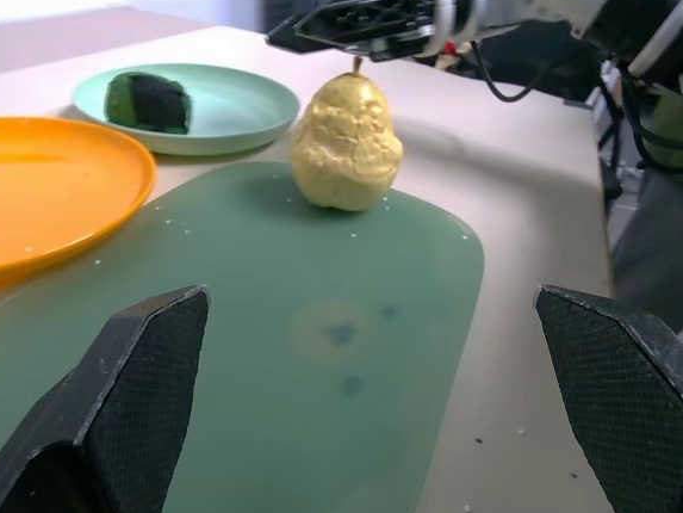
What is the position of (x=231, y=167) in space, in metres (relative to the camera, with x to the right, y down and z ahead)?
(-0.085, -0.069, 0.363)

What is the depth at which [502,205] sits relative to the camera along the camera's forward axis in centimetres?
36.1

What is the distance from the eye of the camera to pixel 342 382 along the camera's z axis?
20.4 cm

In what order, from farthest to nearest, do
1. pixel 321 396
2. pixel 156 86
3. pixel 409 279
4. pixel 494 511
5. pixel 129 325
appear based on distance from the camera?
pixel 156 86
pixel 409 279
pixel 321 396
pixel 494 511
pixel 129 325

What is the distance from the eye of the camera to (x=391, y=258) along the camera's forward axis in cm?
28.6

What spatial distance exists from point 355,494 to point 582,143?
47.4 centimetres

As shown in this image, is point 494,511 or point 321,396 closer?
point 494,511

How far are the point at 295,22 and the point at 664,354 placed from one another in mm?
320

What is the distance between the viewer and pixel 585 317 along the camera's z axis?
84mm

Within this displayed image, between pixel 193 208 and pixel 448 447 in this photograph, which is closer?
pixel 448 447

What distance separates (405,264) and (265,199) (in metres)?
0.110

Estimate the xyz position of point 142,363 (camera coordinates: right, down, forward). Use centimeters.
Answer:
(-2.9, 1.6, 6.8)

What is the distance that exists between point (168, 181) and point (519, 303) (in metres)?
0.249

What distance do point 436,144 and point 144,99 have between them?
0.258m

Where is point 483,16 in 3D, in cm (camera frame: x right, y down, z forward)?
(10.1, -17.2, 33.7)

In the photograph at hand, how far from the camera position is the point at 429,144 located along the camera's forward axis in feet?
1.466

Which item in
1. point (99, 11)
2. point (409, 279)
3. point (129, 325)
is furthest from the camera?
point (99, 11)

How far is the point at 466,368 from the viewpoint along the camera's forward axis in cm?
22.2

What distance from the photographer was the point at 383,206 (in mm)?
335

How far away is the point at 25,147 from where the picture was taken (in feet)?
1.107

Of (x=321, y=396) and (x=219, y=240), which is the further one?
(x=219, y=240)

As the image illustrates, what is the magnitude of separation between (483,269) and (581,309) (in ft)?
0.681

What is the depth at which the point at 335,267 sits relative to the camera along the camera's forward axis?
0.271m
